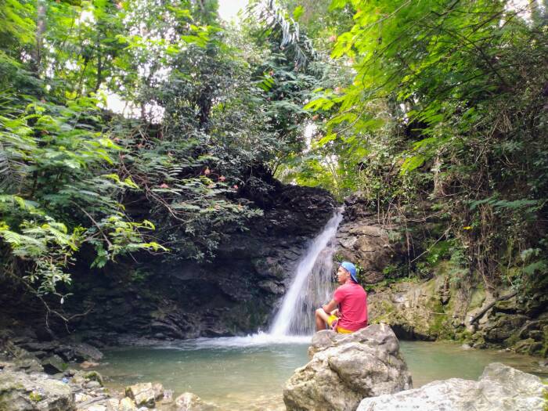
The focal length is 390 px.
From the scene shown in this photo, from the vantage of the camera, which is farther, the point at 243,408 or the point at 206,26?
the point at 206,26

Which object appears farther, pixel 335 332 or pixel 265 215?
pixel 265 215

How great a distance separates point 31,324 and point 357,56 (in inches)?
381

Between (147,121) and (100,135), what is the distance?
1.84m

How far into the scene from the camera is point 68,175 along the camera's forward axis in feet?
20.0

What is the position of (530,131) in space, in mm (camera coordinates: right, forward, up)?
(4043, 6105, 1160)

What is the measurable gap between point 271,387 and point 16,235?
12.0 feet

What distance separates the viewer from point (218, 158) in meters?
9.25

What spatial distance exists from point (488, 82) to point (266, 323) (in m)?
8.20

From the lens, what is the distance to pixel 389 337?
4062 millimetres

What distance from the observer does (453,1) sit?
380 centimetres

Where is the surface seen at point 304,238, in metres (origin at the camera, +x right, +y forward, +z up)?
(1.00, 12.48, -1.06)

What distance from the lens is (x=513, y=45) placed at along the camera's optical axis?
5.04 m

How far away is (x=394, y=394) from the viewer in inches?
104

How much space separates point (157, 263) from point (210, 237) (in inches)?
95.1

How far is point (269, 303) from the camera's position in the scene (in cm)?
1122

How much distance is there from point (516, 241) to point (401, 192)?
334cm

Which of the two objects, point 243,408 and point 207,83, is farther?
point 207,83

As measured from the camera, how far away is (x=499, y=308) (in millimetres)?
7207

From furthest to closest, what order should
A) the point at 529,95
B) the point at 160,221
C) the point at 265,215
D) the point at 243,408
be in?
the point at 265,215
the point at 160,221
the point at 529,95
the point at 243,408

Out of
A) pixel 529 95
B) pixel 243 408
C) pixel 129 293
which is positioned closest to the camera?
pixel 243 408

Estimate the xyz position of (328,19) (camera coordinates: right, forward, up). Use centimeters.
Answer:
(198, 1410, 676)

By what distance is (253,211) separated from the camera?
9.33 m
